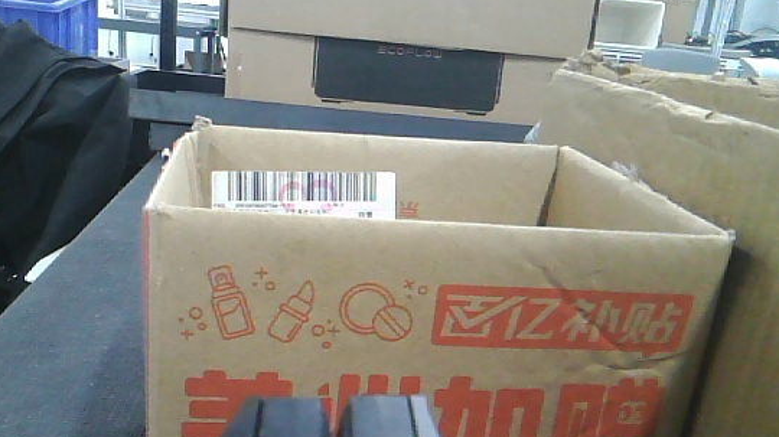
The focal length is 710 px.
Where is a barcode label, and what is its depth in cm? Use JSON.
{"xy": [339, 193], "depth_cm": 39.2}
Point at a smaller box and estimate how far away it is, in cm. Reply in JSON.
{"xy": [59, 13], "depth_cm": 141.9}
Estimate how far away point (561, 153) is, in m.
0.388
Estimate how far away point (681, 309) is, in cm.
25.9
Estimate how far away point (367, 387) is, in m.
0.261
